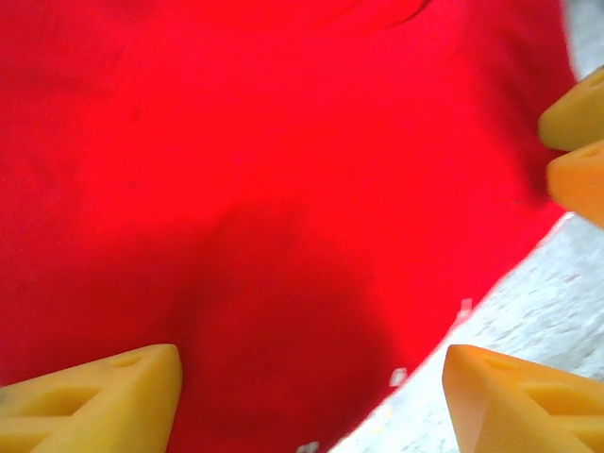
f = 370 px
Q: What move do the gripper fingers need, in their own frame, to reach the red cloth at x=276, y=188?
A: left by 13 mm, then up by 27 mm, then forward by 57 mm
